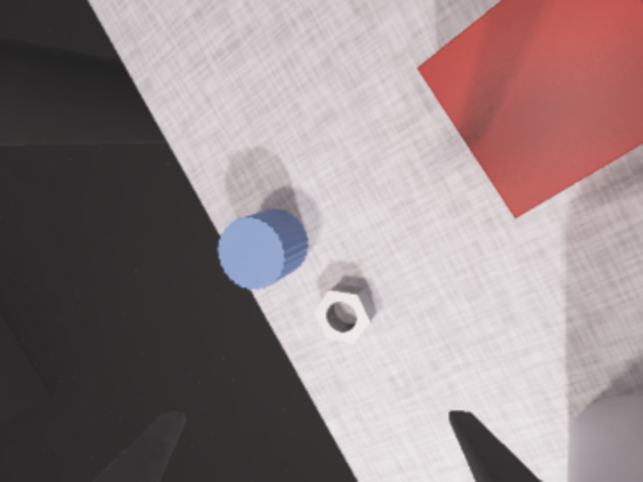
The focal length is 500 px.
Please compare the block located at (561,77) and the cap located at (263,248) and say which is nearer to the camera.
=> the block
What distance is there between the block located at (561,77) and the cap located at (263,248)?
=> 14 cm
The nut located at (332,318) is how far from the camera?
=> 26 cm
